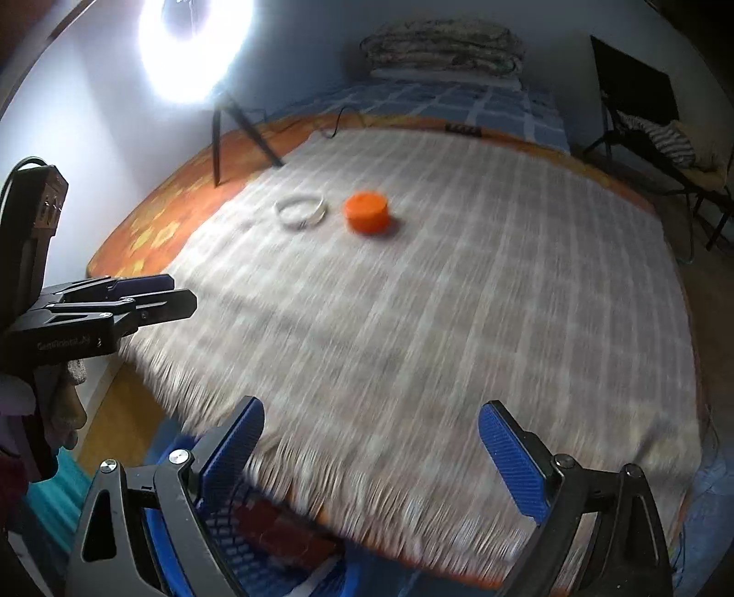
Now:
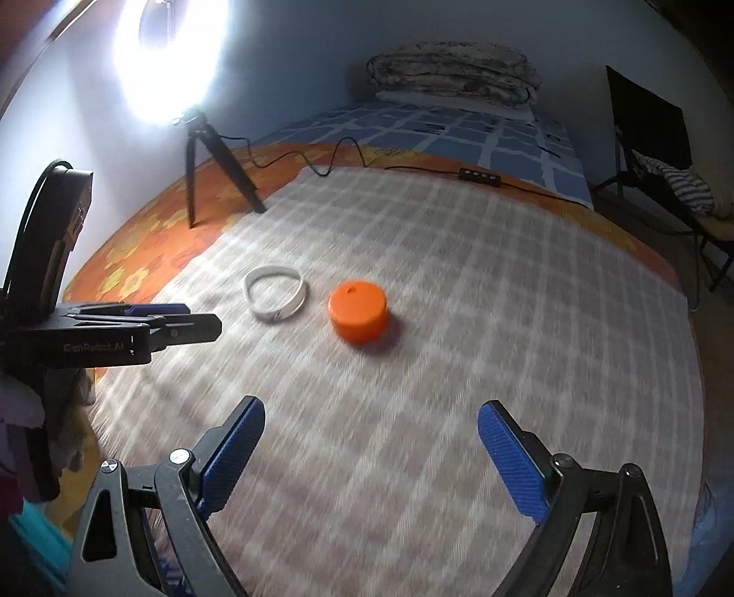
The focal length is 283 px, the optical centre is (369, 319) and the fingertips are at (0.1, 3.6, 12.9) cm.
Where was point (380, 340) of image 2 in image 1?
[386, 231]
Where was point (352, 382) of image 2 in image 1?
[363, 258]
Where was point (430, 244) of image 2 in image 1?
[421, 173]
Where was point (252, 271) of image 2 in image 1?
[280, 200]
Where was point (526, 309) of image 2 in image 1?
[500, 211]
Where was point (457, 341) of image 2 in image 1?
[444, 229]
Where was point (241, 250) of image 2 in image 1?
[267, 191]
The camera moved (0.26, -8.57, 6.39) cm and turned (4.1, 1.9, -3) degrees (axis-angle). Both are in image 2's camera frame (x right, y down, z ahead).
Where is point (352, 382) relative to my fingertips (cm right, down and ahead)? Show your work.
In image 1: (363, 258)
Lens distortion: small
Without the rotation = (363, 258) rotated by (-4.1, -1.9, 3) degrees = (356, 278)
Parallax in y = 278 − 382 = -104 px
Pixels from centre = 278 − 319 = -41 px
Depth = (focal length × move down − pixels from centre × move ahead) ÷ parallax = (283 × (-8.57) − (-41) × 6.39) ÷ (-104) = (-2425.31 − (-261.99)) ÷ (-104) = -2163.32 ÷ (-104) = 20.8 cm
Right of the camera ≈ -1.3 cm
Down from the camera ≈ 4.8 cm
From the fingertips = (right, down, depth) − fingertips = (-1.3, 4.8, 20.8) − (0.1, 3.6, 12.9) = (-1.4, 1.2, 7.9) cm
Is that point where the fingertips would close? no
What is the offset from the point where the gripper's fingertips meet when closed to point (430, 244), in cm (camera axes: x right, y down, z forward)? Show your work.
In image 1: (421, 173)
Lens distortion: too large to triangulate
Depth ≈ 28.7 cm
Right of the camera ≈ 6.5 cm
Down from the camera ≈ -7.9 cm
From the fingertips = (right, down, depth) − fingertips = (6.5, -7.9, 28.7) − (0.1, 3.6, 12.9) = (6.4, -11.5, 15.8) cm
Is that point where the fingertips would close? no
